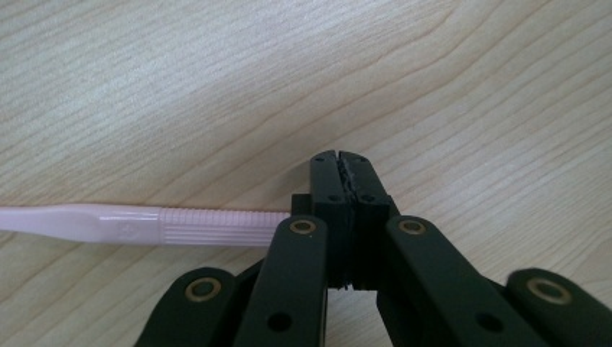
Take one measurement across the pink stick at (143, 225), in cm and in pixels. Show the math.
Actual size ≈ 1.2 cm
Edge pixels: (143, 243), (144, 207)
Apparent size = √((144 − 143)² + (243 − 207)²) = 36 px
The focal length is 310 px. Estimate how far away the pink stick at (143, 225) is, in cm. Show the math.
Depth = focal length × actual size / apparent size = 310 × 1.2 / 36 = 10.3 cm
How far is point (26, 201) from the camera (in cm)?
9.7
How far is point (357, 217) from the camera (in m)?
0.080
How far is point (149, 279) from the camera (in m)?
0.108
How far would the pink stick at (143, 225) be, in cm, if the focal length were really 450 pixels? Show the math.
Depth = focal length × actual size / apparent size = 450 × 1.2 / 36 = 15.0 cm
